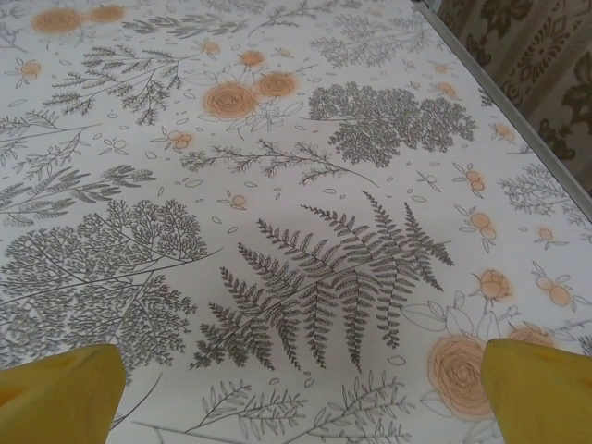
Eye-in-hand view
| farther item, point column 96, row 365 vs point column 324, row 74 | point column 324, row 74 |
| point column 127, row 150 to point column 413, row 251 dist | 0.199 m |
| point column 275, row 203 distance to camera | 0.230 m |
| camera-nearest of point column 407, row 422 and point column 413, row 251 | point column 407, row 422 |
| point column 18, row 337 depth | 0.176 m |
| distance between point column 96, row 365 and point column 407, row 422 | 0.145 m |
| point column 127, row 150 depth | 0.243 m |
